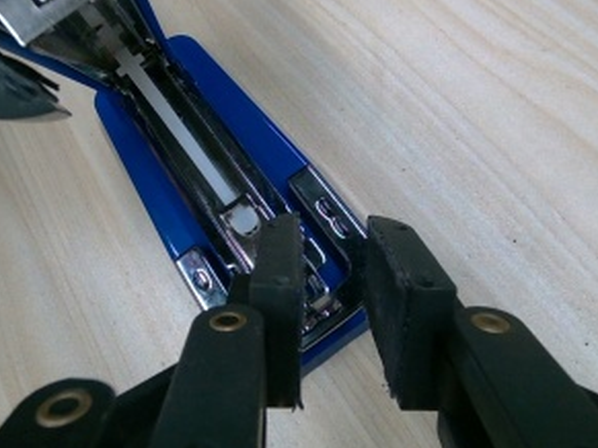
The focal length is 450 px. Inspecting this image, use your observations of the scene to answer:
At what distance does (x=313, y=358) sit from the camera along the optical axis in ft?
0.393

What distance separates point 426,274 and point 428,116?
4.00 inches

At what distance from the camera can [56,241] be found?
0.553 feet

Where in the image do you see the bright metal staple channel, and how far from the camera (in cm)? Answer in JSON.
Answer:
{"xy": [190, 151], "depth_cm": 14.1}

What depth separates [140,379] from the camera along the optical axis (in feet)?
0.479

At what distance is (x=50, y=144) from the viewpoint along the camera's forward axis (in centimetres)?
18.4

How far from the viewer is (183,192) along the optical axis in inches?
5.60

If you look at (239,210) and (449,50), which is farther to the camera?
(449,50)

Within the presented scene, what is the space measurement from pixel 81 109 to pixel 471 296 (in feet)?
0.555

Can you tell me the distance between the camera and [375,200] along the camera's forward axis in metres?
0.153

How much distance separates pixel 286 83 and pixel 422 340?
129 millimetres

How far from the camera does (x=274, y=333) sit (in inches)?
2.83

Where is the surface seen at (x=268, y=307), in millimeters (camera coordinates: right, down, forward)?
(-5, 13, 71)

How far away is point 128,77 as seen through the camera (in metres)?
0.149

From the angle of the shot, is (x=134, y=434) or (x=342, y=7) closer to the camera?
(x=134, y=434)

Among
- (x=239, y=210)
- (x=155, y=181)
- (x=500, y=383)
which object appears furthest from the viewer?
(x=155, y=181)

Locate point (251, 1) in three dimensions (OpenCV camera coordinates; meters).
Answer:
(-0.020, -0.096, 0.192)

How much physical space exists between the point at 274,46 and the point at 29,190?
0.115m
